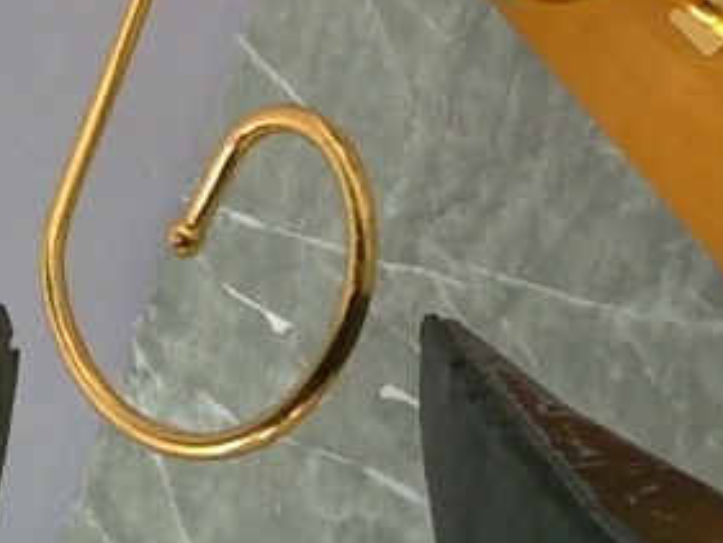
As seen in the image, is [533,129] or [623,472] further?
[533,129]

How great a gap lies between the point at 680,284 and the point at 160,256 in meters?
0.29

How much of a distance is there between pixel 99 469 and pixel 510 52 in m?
0.33

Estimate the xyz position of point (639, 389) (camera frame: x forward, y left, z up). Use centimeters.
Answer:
(46.6, -11.1, -4.7)

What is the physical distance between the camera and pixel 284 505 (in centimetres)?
56.2

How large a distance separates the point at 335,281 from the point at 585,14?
6.94 inches

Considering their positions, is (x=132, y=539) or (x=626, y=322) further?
(x=132, y=539)

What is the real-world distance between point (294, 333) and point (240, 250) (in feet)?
0.18

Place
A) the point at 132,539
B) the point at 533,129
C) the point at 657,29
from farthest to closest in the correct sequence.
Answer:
the point at 132,539 > the point at 533,129 > the point at 657,29

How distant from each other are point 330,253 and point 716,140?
0.641ft

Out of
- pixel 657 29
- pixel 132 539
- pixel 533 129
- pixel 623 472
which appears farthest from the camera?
pixel 132 539

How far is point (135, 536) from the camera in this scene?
615 mm

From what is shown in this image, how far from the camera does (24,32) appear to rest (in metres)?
0.49

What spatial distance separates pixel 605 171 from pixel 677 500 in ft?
1.31

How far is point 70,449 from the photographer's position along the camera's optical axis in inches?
24.81

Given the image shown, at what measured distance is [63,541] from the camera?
64.8cm

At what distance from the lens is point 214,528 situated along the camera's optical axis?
58.5cm

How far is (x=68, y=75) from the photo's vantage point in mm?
522

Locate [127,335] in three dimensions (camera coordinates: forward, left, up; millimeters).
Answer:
(624, 134, -36)

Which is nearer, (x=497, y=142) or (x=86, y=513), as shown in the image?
(x=497, y=142)

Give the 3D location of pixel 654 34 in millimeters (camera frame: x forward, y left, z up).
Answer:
(447, -115, 94)

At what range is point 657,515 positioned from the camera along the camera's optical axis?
3.37 inches

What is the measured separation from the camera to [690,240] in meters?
0.46
